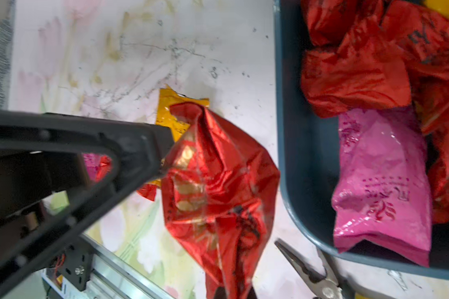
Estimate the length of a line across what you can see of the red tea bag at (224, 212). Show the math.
True span ≈ 3.8 cm
Endpoints: (163, 206), (273, 218)
Span in pixels = √((273 - 163)² + (218 - 206)²) = 111 px
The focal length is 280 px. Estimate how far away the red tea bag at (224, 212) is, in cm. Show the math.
Distance from the camera = focal length × true span / span in pixels = 280 × 3.8 / 111 = 9.6 cm
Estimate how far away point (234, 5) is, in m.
0.303
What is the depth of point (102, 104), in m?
0.427
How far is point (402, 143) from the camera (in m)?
0.181
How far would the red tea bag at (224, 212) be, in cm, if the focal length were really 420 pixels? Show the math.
Distance from the camera = focal length × true span / span in pixels = 420 × 3.8 / 111 = 14.4 cm
